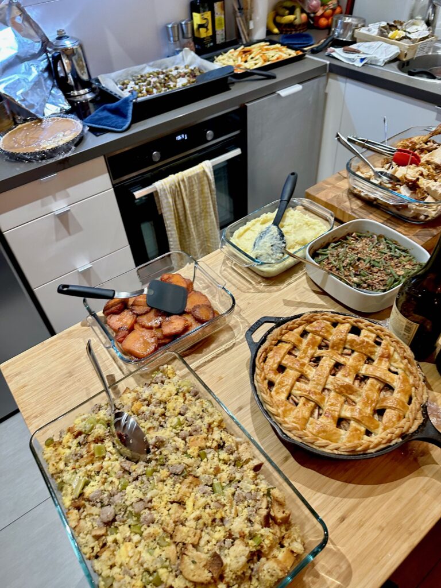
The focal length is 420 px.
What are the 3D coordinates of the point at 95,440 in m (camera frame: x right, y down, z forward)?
(-0.23, 0.27, 0.77)

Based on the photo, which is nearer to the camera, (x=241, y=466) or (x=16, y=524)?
(x=241, y=466)

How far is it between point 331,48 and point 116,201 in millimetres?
1432

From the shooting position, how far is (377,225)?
3.57ft

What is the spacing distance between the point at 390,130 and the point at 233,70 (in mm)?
821

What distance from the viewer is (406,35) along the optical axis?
82.4 inches

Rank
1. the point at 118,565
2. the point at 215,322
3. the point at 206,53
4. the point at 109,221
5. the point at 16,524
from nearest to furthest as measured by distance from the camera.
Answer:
1. the point at 118,565
2. the point at 215,322
3. the point at 16,524
4. the point at 109,221
5. the point at 206,53

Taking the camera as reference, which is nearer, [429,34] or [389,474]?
[389,474]

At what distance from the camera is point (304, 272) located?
1.12m

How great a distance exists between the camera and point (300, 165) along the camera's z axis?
2430mm

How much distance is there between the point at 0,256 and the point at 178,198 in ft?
2.54

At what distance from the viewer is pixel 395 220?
3.98 ft

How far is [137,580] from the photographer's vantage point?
613 mm

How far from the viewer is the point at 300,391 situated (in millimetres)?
772

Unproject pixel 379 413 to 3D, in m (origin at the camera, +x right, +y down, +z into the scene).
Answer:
(0.28, 0.21, 0.75)

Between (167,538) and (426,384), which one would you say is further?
(426,384)

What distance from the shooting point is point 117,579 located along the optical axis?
616 mm

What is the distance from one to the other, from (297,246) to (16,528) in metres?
1.39

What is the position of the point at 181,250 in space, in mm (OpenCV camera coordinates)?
(-196, -222, 2125)

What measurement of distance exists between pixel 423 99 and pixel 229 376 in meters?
1.65

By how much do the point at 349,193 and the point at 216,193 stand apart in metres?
0.97

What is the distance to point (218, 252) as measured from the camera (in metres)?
1.18

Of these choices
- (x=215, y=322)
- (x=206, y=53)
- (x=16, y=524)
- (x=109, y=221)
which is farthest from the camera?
(x=206, y=53)
